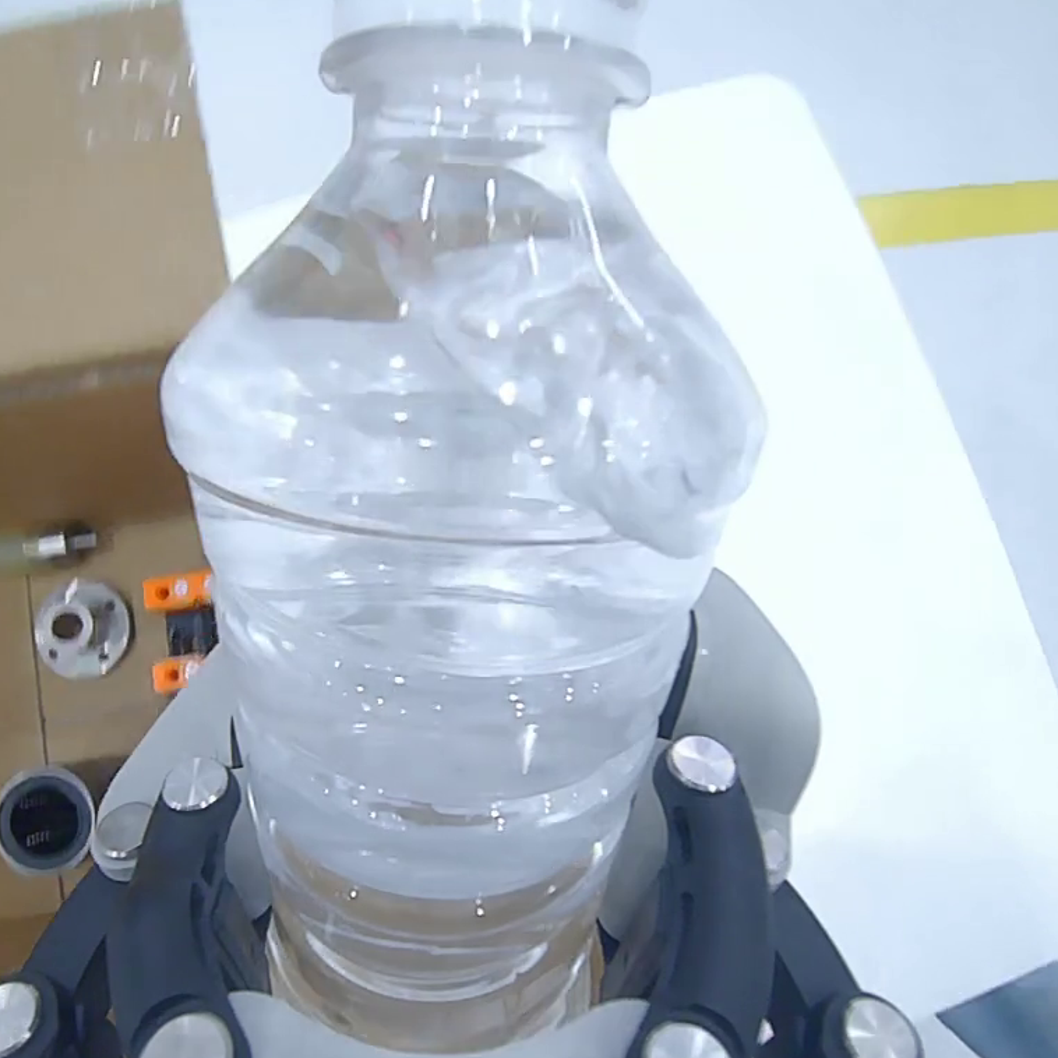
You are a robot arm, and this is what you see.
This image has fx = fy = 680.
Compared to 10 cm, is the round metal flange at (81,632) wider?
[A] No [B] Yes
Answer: A
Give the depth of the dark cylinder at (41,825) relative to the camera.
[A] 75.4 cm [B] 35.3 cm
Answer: B
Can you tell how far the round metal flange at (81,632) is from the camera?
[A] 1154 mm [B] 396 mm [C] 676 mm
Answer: B
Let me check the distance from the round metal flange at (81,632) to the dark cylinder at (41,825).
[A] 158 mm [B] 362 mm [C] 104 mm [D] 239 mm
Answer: C
